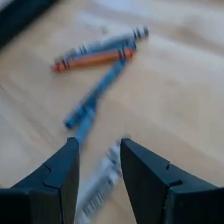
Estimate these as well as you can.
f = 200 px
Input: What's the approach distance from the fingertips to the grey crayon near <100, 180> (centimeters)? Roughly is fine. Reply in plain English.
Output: Looks like 2 centimeters.
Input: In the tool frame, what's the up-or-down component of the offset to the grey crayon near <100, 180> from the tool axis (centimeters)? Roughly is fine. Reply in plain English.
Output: 4 centimeters down in the wrist view.
